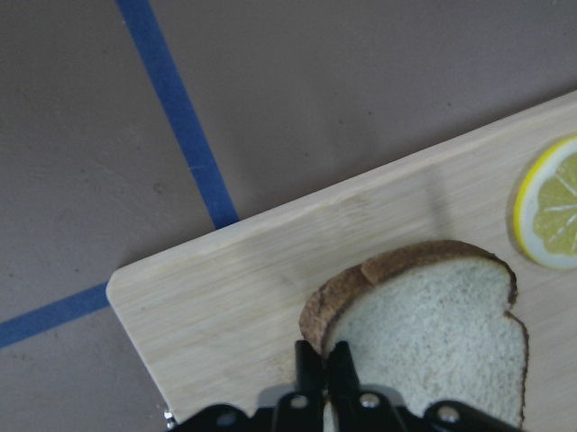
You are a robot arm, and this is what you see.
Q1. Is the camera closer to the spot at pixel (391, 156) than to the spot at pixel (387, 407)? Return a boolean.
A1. False

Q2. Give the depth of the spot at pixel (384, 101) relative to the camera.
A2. Approx. 16.2 cm

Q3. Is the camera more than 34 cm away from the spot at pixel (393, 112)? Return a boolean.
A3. False

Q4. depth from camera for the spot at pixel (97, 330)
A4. Approx. 16.7 cm

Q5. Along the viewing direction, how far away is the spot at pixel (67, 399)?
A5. Approx. 17.4 cm

